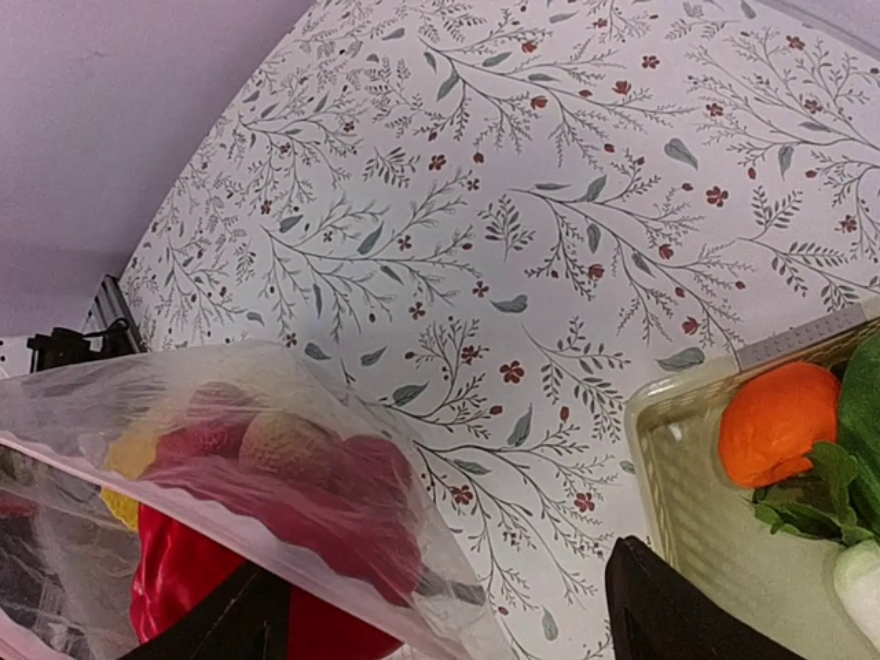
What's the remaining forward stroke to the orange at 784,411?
About 0.090 metres along the axis.
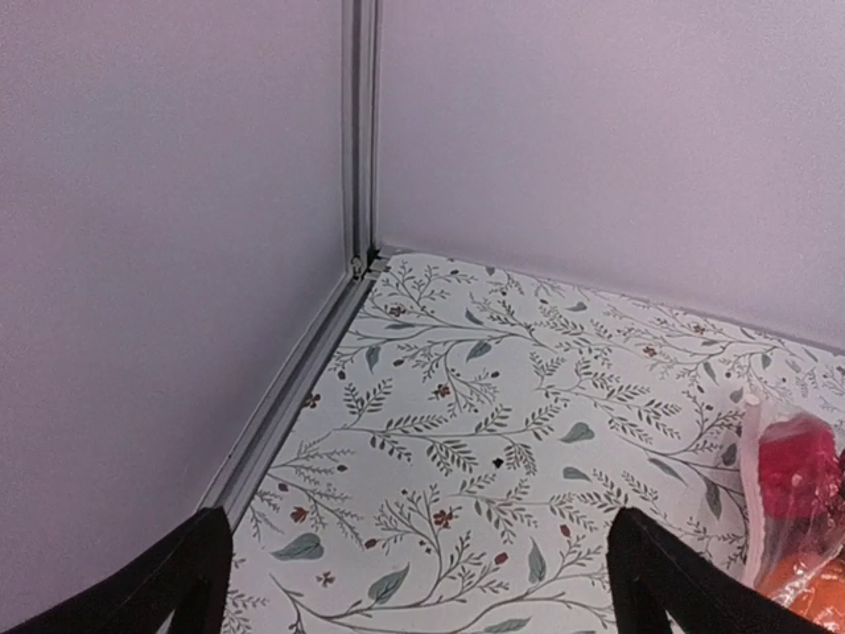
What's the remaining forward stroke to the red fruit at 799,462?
About 0.097 metres along the axis.
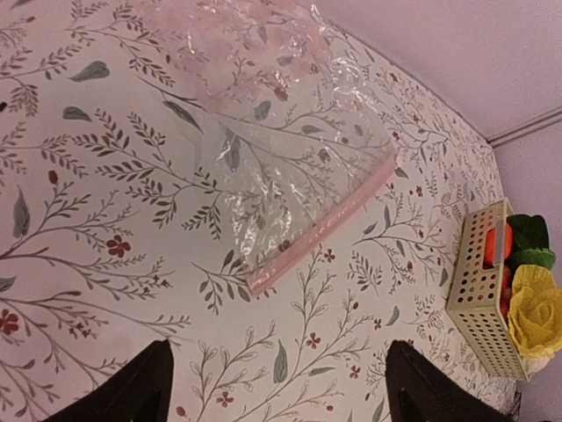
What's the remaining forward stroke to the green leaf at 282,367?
About 0.074 metres along the axis.
